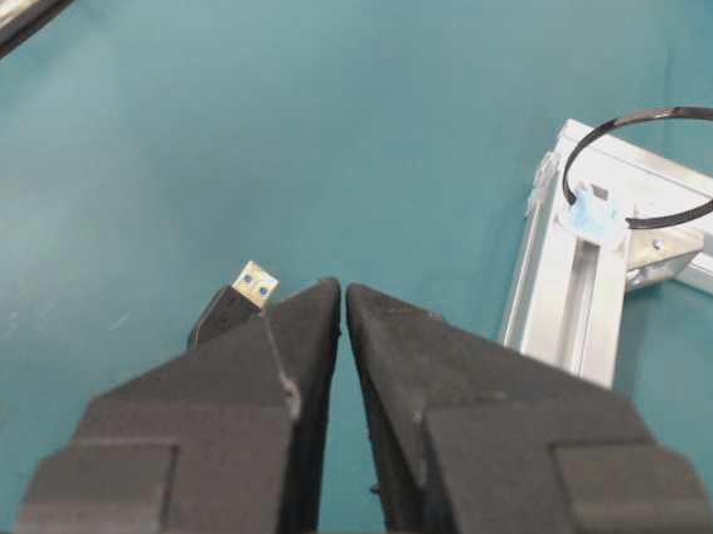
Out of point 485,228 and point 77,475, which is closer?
point 77,475

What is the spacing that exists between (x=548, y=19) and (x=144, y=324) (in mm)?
264

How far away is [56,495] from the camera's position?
68 millimetres

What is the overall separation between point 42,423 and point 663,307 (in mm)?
220

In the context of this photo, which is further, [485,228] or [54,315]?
[485,228]

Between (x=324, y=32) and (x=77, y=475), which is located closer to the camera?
(x=77, y=475)

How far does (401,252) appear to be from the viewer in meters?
0.293

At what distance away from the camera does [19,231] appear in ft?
0.844

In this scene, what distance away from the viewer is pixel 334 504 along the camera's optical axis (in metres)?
0.230

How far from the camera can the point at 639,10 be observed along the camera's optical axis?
17.04 inches

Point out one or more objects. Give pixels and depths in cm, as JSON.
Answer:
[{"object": "plug", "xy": [242, 301], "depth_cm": 25.1}]

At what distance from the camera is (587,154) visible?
309 millimetres

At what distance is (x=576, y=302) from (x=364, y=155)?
102 mm

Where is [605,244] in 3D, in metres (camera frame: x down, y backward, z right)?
(-0.007, -0.275, 0.083)

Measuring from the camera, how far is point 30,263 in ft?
0.824

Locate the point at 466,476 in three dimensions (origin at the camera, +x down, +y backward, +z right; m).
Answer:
(0.018, -0.072, 0.010)

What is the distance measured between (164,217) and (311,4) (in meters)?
0.144

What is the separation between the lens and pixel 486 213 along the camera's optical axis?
315 mm
